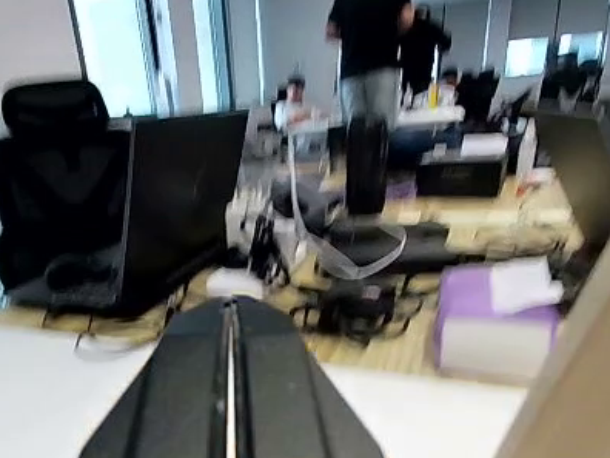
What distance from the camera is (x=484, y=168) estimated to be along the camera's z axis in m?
1.186

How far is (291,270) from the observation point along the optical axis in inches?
27.65

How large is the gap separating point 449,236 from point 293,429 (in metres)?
0.873

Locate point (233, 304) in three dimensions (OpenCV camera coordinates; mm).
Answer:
(-15, 16, 95)

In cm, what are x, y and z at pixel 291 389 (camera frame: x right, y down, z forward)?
(-0.2, 2.3, 6.7)

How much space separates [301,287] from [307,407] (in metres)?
0.598

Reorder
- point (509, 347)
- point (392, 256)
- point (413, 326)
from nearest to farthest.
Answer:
point (509, 347) < point (413, 326) < point (392, 256)

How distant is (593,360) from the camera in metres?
0.093

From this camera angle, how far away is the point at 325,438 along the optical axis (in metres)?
0.061

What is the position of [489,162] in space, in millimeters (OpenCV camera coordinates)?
(414, -146, 1181)

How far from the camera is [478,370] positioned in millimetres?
464

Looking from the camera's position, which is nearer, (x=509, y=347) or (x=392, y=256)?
(x=509, y=347)

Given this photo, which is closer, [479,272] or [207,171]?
[479,272]

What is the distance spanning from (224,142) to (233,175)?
0.079 meters

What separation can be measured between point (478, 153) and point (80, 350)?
40.74 inches

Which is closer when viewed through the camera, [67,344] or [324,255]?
[67,344]

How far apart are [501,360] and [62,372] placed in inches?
17.45

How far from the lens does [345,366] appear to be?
0.489 m

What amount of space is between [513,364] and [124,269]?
454 millimetres

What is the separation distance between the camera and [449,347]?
470mm

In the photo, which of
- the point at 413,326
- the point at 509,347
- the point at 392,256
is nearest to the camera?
the point at 509,347

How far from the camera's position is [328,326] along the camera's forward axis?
0.568m

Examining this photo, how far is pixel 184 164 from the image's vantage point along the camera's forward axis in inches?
26.31
